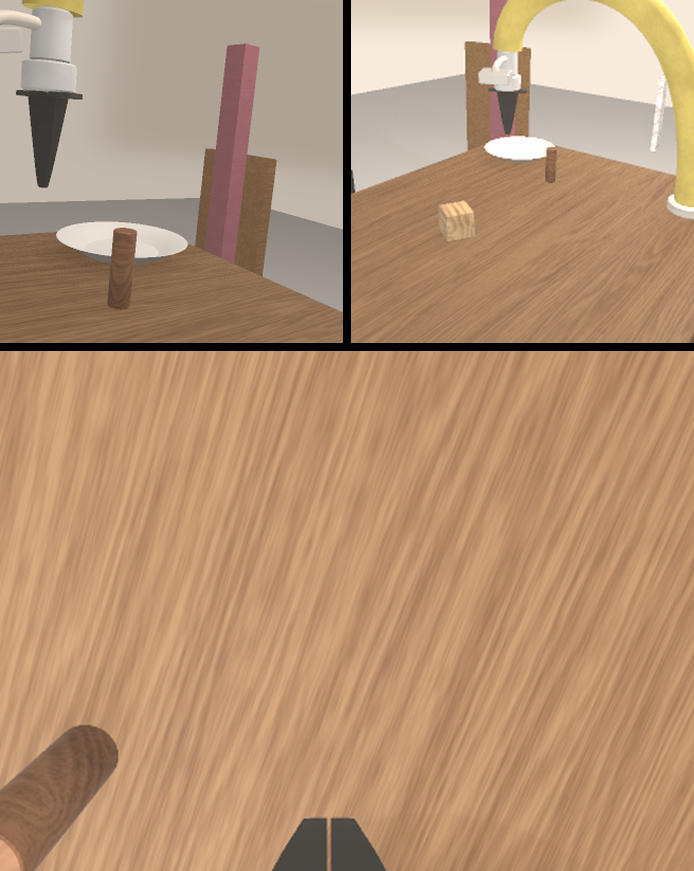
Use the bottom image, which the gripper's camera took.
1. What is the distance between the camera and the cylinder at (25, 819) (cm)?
19.0 centimetres
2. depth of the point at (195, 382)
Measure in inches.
9.3 inches
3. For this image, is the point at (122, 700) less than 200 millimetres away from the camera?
no
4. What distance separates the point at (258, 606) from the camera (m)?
0.252 metres
